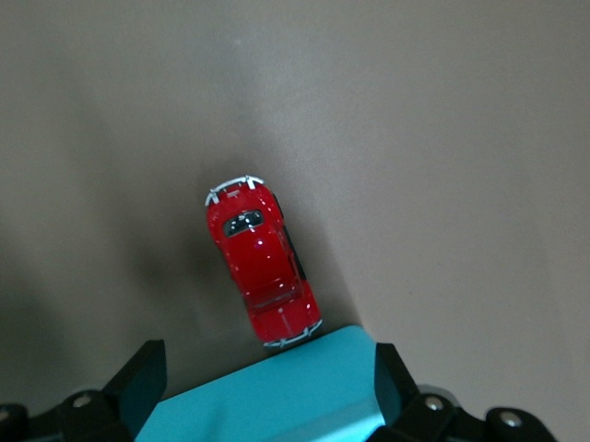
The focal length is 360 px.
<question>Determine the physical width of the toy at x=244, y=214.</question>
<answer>40 mm</answer>
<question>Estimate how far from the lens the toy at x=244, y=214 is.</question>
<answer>209 mm</answer>
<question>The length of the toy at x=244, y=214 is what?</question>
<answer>111 mm</answer>
